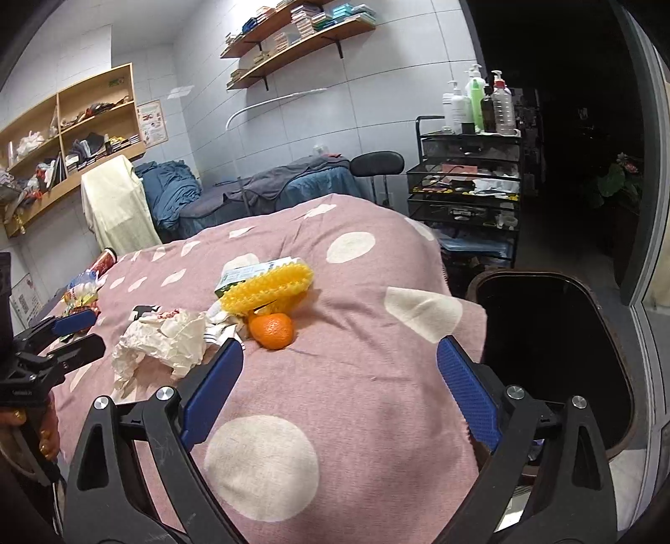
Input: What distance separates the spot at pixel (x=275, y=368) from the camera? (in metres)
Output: The depth is 0.177 metres.
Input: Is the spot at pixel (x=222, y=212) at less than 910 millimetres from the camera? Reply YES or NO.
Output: NO
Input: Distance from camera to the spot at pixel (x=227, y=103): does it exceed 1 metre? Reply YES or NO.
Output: YES
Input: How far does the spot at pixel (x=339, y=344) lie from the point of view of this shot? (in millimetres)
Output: The camera is 193 millimetres from the spot at pixel (x=339, y=344).
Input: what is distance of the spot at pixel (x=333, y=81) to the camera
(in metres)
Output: Approximately 1.220 metres.
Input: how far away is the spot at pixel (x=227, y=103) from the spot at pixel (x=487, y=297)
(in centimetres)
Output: roughly 245.5 centimetres
